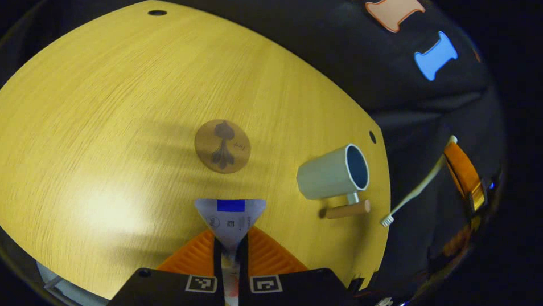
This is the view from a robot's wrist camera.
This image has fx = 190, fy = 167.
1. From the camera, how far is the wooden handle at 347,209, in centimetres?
Around 26.3 centimetres.
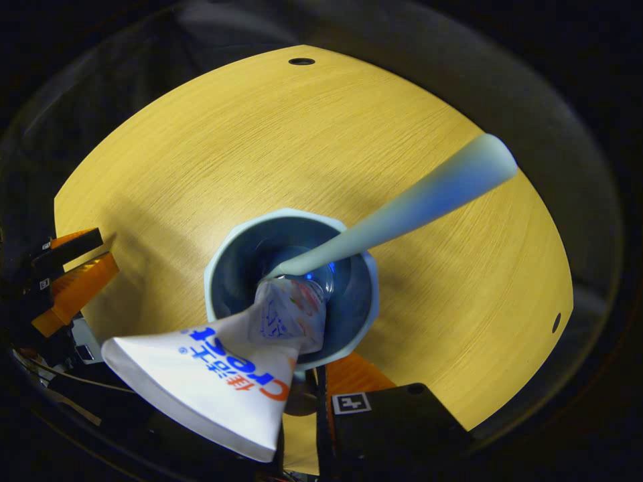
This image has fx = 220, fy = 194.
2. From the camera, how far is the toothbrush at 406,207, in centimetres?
Around 4.8 centimetres.
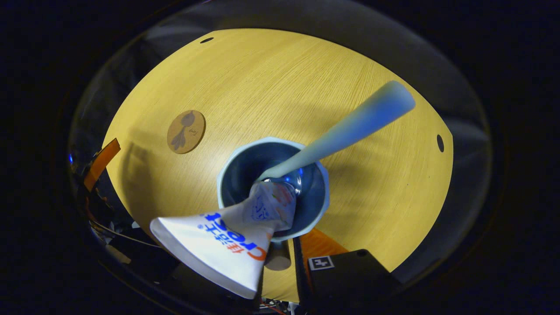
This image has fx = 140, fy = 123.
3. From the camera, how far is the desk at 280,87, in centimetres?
Around 20.8 centimetres.
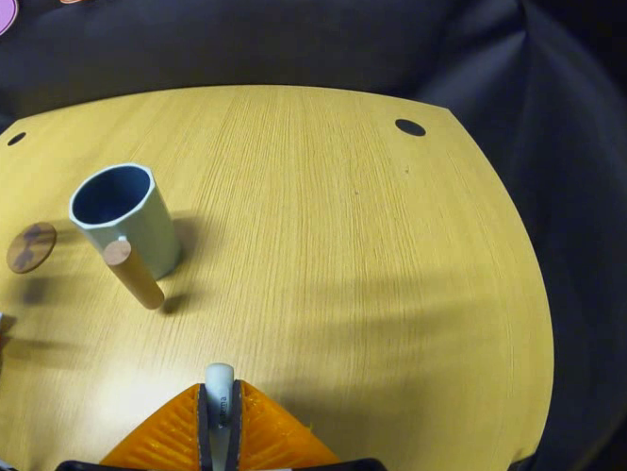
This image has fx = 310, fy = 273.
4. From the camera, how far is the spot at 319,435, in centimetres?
Around 19.8 centimetres.
